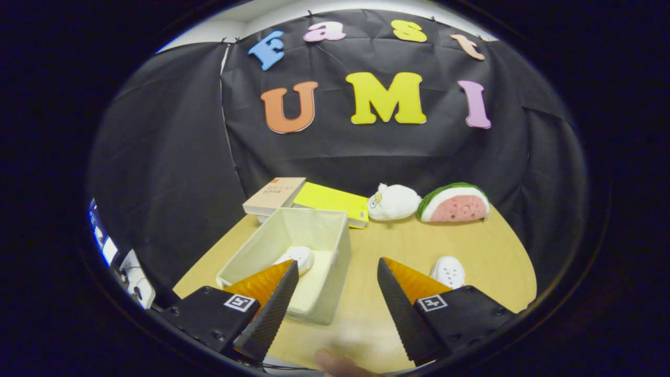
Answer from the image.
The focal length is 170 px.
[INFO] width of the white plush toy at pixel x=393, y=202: 19.7 centimeters
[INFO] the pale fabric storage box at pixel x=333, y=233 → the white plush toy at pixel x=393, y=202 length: 25.2 centimeters
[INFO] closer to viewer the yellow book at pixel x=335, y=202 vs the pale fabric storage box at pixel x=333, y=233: The pale fabric storage box
